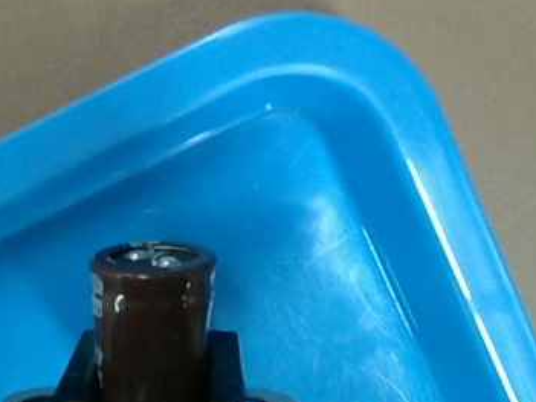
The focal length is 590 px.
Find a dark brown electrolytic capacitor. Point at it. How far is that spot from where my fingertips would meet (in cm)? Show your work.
Where the fingertips would meet: pixel (158, 386), depth: about 16.4 cm
Dark brown electrolytic capacitor: pixel (151, 286), depth: about 12.3 cm
Ahead = object depth - fingertip depth = 12.3 - 16.4 = -4.1 cm
Right of the fingertips: about 0.1 cm
Down from the fingertips: about -3.7 cm
Straight-line distance = sqrt(ahead^2 + right^2 + down^2) = sqrt((-4.1)^2 + 0.1^2 + (-3.7)^2) = 5.5 cm
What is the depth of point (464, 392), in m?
0.160
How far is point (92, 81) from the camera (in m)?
0.164
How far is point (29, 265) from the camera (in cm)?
17.1
